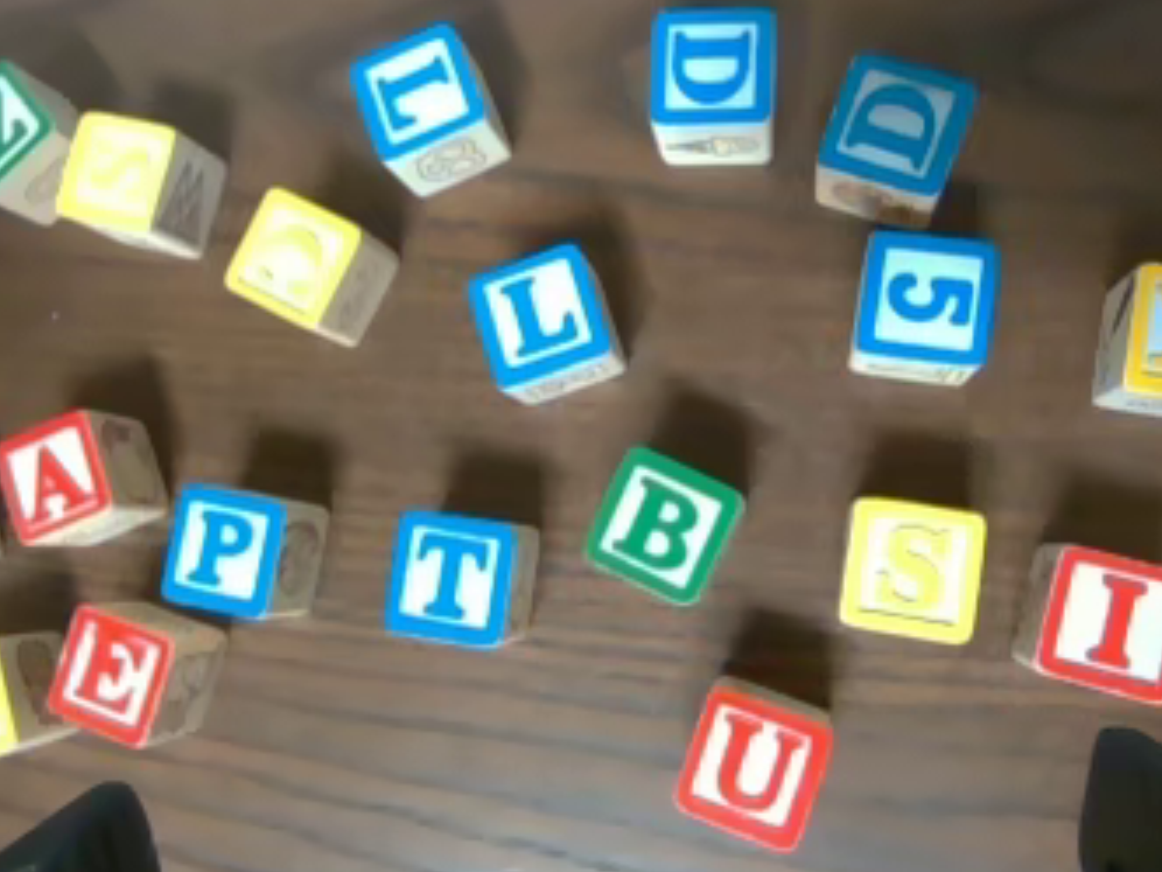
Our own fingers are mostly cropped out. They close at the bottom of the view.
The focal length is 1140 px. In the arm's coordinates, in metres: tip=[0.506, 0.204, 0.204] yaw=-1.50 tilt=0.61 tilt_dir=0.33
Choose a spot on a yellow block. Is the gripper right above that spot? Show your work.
Yellow block: at (918, 541)
Spot straight below the gripper: (720, 709)
Error right in the picture ≈ 0.046 m
Error up in the picture ≈ 0.039 m
Picture right, in the arm's axes = (cos(yaw), sin(yaw)) = (cos(-1.50), sin(-1.50)) = (0.071, -0.997)
Picture up, in the arm's axes = (-sin(yaw), cos(yaw)) = (0.997, 0.071)
Move = error right * picture right + error up * picture up = 0.046 * (0.071, -0.997) + 0.039 * (0.997, 0.071) = (0.042, -0.043) m
New position = tip + move = (0.506, 0.204) + (0.042, -0.043) = (0.548, 0.161) m
Distance to move = sqrt(0.042^2 + (-0.043)^2) = 0.060 m
Lined up (within 0.02 m)? 0.060 >= 0.02, so no
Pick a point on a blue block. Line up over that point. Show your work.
Blue block: at (449, 590)
Spot straight below the gripper: (720, 709)
Error right in the picture ≈ -0.066 m
Error up in the picture ≈ 0.028 m
Picture right, in the arm's axes = (cos(yaw), sin(yaw)) = (cos(-1.50), sin(-1.50)) = (0.071, -0.997)
Picture up, in the arm's axes = (-sin(yaw), cos(yaw)) = (0.997, 0.071)
Move = error right * picture right + error up * picture up = -0.066 * (0.071, -0.997) + 0.028 * (0.997, 0.071) = (0.023, 0.068) m
New position = tip + move = (0.506, 0.204) + (0.023, 0.068) = (0.529, 0.272) m
Distance to move = sqrt(0.023^2 + 0.068^2) = 0.072 m
Lined up before the move (within 0.02 m)? 0.072 >= 0.02, so no
